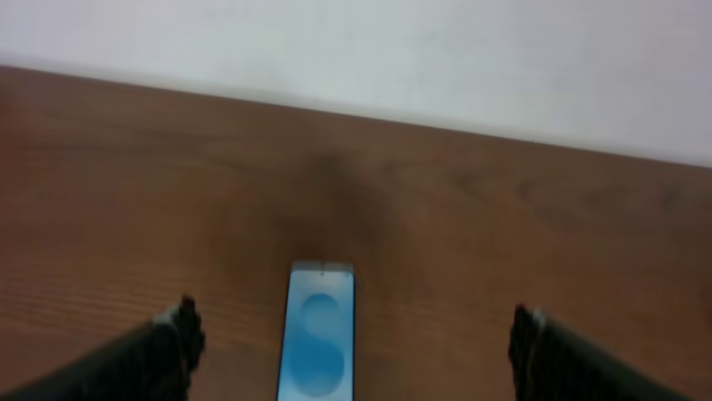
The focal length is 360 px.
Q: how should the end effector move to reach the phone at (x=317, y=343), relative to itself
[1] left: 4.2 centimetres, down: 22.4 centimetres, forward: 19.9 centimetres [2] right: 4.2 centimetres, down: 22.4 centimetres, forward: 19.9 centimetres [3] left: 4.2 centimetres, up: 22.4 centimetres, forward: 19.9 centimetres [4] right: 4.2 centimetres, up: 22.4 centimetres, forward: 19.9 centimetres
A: 1
